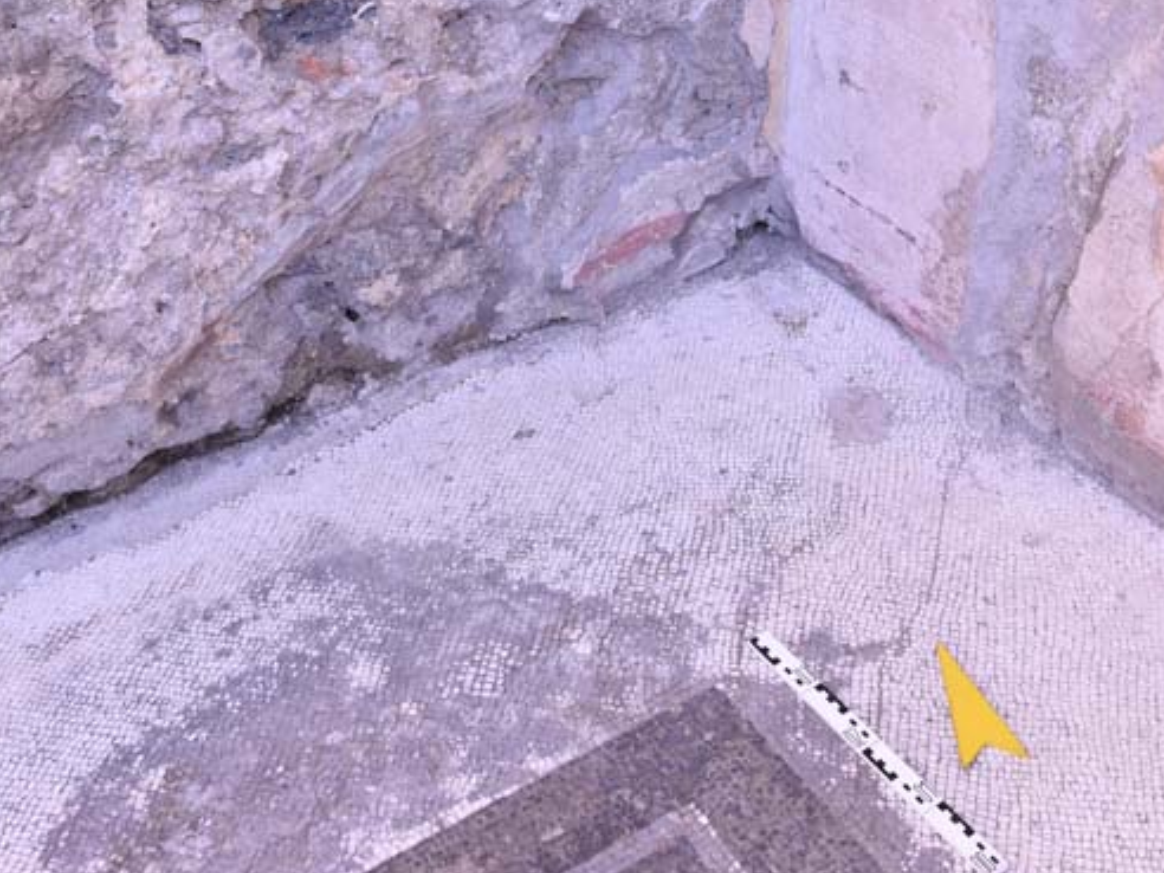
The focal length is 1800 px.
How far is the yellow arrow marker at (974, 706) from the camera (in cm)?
147.9
